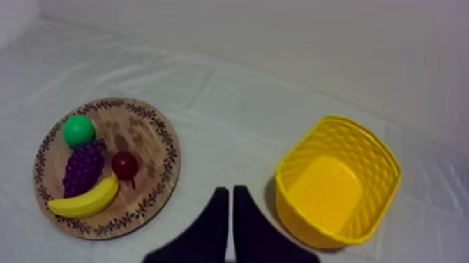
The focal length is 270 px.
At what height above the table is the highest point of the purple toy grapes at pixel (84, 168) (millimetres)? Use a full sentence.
The top of the purple toy grapes at pixel (84, 168) is 48 mm above the table.
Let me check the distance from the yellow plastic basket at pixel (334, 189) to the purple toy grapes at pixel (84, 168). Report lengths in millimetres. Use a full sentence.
The yellow plastic basket at pixel (334, 189) and the purple toy grapes at pixel (84, 168) are 457 mm apart.
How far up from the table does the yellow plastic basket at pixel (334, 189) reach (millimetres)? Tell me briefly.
The yellow plastic basket at pixel (334, 189) stands 104 mm high.
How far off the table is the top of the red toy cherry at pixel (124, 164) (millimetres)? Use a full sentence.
The top of the red toy cherry at pixel (124, 164) is 42 mm above the table.
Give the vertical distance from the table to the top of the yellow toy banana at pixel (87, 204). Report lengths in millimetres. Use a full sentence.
The top of the yellow toy banana at pixel (87, 204) is 38 mm above the table.
